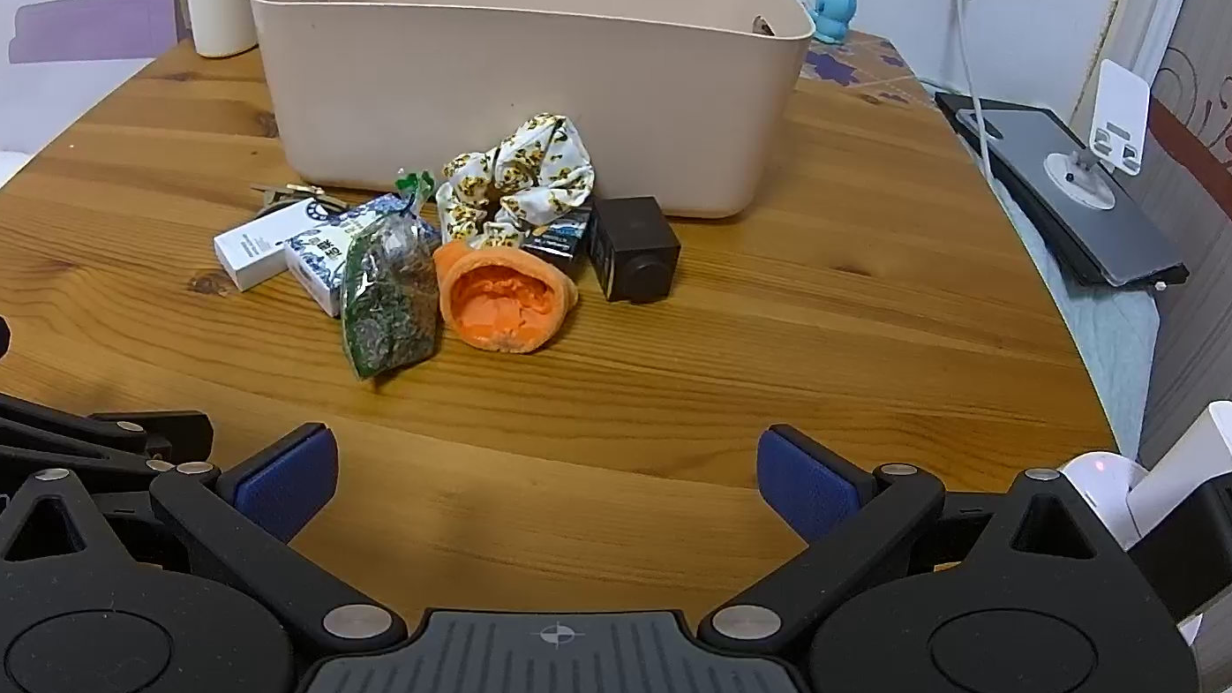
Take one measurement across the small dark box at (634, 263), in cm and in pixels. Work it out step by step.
Real size: about 5.3 cm
Opposite edges: (634, 197), (634, 302)
Apparent size = 302 - 197 = 105 px
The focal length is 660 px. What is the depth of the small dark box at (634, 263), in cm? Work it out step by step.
Depth = focal length * real size / apparent size = 660 * 5.3 / 105 = 33.3 cm
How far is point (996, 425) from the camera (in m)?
0.270
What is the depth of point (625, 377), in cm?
28.2
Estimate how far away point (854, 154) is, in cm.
45.4
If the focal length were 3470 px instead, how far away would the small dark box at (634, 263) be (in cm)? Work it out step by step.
Depth = focal length * real size / apparent size = 3470 * 5.3 / 105 = 175.2 cm
